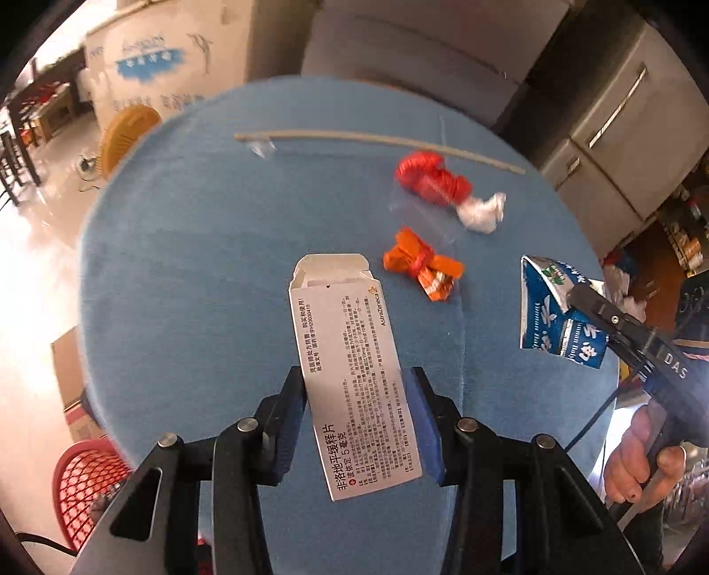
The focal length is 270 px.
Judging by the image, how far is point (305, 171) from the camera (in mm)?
271

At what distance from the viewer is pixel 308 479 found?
14.1 cm

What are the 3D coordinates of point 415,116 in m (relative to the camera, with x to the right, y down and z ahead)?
(0.113, -0.324, 0.433)

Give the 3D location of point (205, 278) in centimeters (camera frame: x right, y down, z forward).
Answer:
(-11.5, -0.8, 18.8)

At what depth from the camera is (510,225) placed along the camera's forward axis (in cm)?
33.0

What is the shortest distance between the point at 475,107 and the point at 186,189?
2.436 ft

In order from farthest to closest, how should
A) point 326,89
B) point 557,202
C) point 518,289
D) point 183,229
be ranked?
point 557,202 → point 326,89 → point 518,289 → point 183,229

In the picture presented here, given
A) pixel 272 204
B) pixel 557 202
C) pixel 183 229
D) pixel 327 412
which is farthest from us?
pixel 557 202

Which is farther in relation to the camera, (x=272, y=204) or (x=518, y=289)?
(x=518, y=289)

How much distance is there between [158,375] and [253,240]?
131mm

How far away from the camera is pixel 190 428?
0.137 m

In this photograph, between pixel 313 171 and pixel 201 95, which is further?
pixel 201 95

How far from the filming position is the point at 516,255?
30.2 cm

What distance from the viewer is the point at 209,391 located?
152mm

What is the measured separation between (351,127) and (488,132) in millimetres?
403

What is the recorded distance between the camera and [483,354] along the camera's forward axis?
21.8 centimetres

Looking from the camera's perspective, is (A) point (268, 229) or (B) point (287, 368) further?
(A) point (268, 229)

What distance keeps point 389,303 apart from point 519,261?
0.660 ft

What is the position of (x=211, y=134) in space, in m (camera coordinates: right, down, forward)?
(-0.181, -0.198, 0.274)

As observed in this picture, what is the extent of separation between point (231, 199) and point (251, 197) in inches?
0.75

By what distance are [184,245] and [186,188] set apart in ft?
0.249

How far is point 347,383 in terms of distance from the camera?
10.7 centimetres

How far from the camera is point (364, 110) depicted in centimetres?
38.8
